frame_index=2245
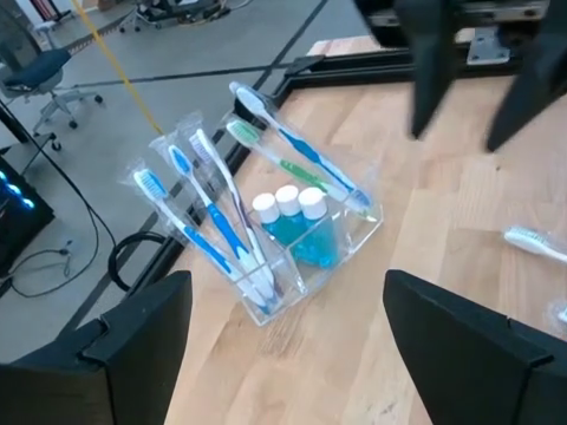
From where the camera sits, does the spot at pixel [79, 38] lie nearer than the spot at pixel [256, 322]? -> No.
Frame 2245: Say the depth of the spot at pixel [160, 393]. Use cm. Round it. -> 8
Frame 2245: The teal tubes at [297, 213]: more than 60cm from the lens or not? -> No.
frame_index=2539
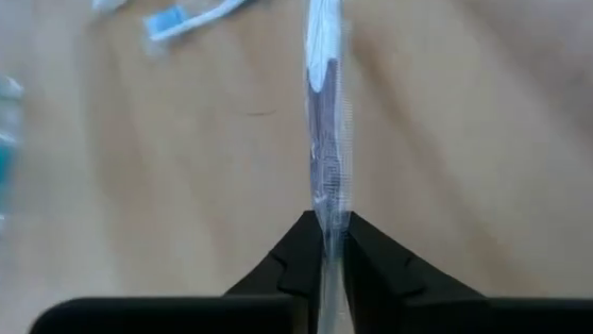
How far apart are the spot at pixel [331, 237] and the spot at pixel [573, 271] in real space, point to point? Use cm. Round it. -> 8
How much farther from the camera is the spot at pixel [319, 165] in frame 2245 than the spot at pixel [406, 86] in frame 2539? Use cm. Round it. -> 21
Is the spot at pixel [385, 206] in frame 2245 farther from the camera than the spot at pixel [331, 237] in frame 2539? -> Yes.
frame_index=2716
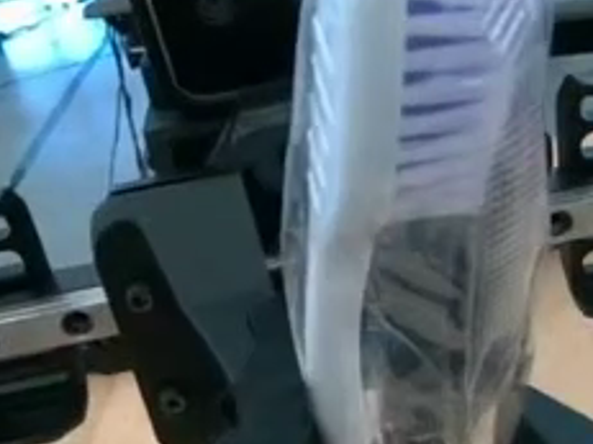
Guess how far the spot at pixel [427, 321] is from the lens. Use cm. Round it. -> 9
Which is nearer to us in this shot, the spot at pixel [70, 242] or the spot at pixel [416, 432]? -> spot at pixel [416, 432]
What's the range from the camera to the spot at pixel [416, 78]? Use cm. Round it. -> 8
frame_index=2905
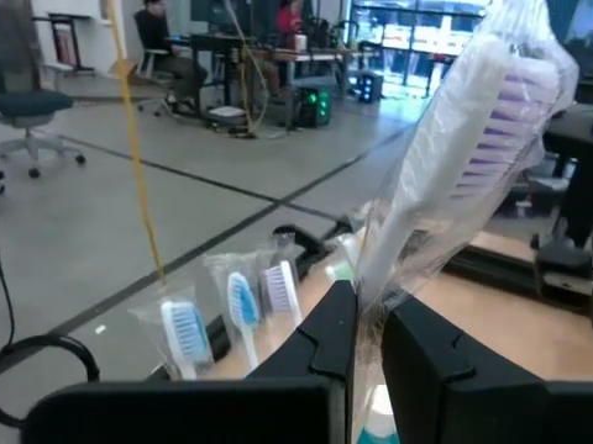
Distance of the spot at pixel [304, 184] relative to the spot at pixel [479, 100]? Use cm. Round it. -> 308
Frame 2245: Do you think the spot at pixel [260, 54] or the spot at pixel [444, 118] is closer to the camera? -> spot at pixel [444, 118]
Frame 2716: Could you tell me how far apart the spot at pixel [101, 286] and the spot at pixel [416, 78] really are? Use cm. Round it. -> 9
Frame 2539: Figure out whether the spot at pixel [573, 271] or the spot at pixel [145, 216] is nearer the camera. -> spot at pixel [573, 271]
